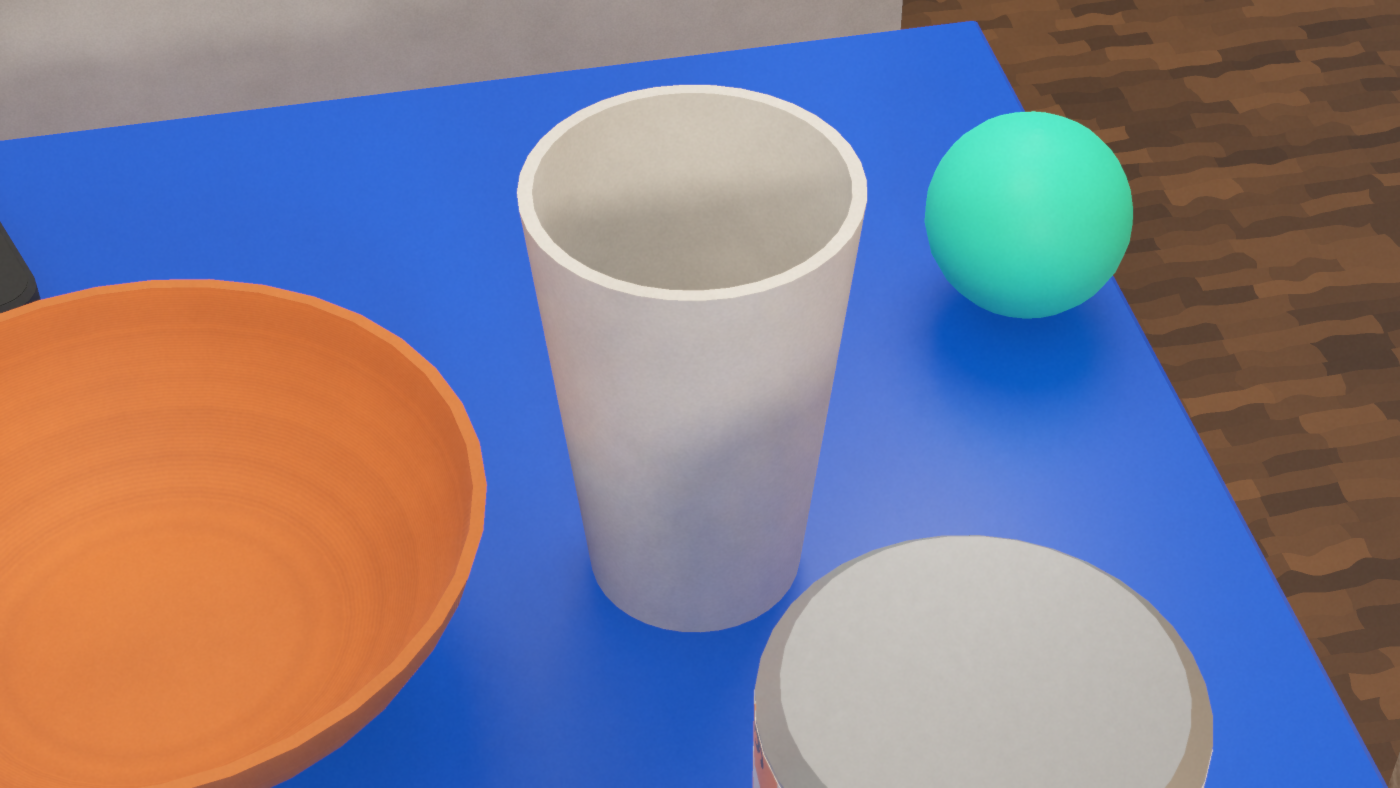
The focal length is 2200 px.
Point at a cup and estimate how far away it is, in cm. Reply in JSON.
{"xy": [693, 369], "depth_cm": 43.8}
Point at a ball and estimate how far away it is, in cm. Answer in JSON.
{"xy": [1029, 214], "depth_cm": 54.8}
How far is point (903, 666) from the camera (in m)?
0.357
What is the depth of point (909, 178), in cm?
63.0
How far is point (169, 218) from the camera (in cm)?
61.9
